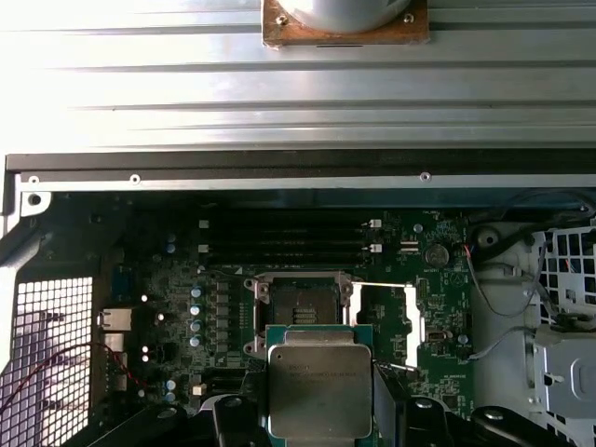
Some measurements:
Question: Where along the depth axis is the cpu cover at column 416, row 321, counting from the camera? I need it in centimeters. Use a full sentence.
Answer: The distance between the lens and the cpu cover at column 416, row 321 is 26.0 cm.

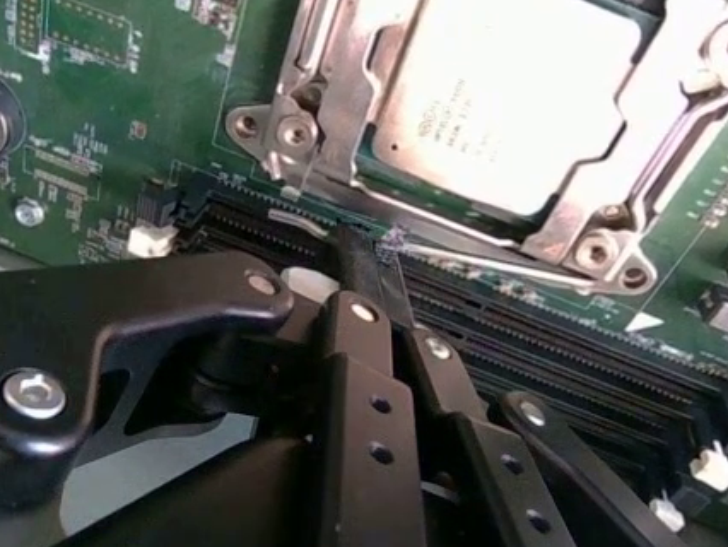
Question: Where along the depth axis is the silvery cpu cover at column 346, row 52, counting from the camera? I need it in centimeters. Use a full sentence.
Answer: The distance between the lens and the silvery cpu cover at column 346, row 52 is 13.5 cm.

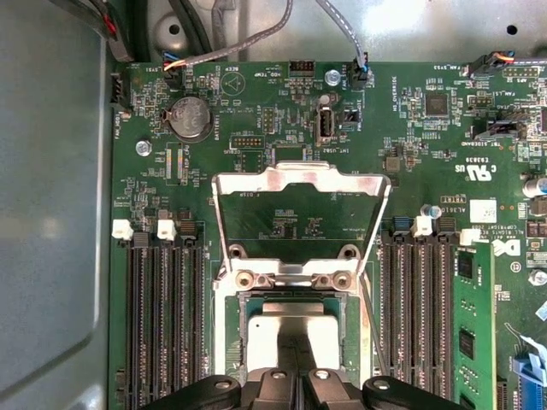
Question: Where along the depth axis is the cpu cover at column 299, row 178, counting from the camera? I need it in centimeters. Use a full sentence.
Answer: The distance between the lens and the cpu cover at column 299, row 178 is 11.5 cm.

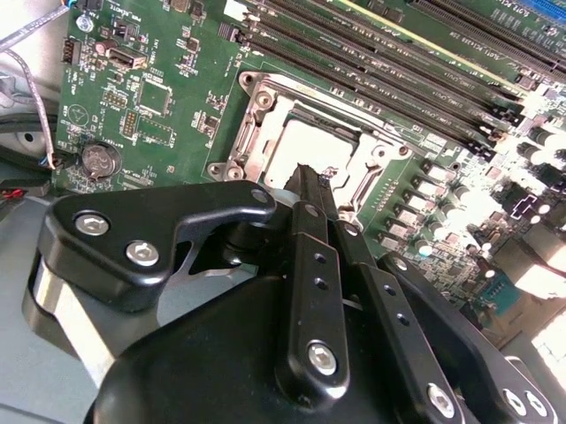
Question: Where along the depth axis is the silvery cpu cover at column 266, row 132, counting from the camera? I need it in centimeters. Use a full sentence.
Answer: The distance between the lens and the silvery cpu cover at column 266, row 132 is 19.0 cm.

